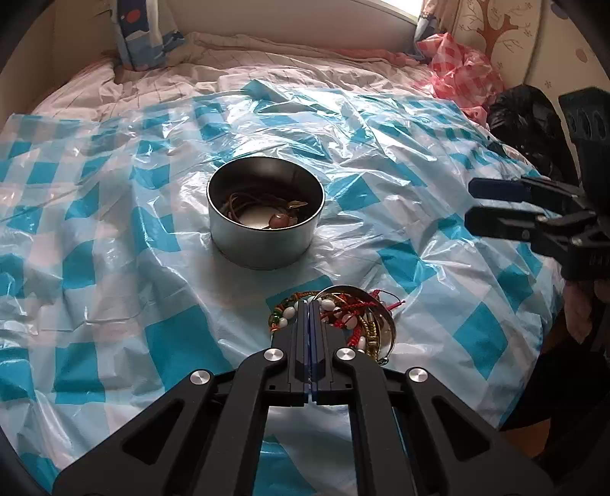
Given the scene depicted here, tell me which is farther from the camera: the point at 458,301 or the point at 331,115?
the point at 331,115

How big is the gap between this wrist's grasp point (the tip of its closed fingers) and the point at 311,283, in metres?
0.061

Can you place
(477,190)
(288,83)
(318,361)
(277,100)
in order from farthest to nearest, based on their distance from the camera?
1. (288,83)
2. (277,100)
3. (477,190)
4. (318,361)

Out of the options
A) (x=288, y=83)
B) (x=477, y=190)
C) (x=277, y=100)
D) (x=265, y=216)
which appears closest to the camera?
(x=477, y=190)

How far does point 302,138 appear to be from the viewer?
336 millimetres

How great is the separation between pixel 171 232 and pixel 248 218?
0.241 feet

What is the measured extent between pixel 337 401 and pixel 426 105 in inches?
34.38

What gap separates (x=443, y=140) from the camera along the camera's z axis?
0.426 meters

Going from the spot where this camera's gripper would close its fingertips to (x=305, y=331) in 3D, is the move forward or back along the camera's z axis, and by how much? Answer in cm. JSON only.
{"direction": "back", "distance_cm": 3.5}

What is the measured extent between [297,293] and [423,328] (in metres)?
0.106

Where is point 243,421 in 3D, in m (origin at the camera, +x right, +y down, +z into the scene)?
(-0.015, 0.044, 0.047)

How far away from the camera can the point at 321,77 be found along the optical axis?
60.2cm

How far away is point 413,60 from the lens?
34.03 inches

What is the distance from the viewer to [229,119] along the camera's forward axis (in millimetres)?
367

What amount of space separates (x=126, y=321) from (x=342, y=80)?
2.774ft

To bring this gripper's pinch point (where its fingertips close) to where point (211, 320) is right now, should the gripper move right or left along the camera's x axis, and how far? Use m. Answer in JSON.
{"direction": "left", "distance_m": 0.059}

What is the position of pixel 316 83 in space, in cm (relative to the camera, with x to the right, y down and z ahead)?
(4.0, -48.6, 56.9)

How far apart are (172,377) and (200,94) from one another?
583 mm

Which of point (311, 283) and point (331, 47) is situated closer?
point (311, 283)

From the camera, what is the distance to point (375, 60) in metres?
0.882

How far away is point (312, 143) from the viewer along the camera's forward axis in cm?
33.1

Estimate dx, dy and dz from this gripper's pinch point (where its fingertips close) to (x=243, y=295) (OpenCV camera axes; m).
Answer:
(-0.045, 0.001, 0.044)

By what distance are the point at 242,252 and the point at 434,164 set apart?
310 mm

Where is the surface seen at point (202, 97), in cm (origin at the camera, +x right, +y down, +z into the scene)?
(-22.7, -34.1, 41.6)

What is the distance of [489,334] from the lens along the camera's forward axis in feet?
0.493

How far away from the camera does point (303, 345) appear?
8.6cm
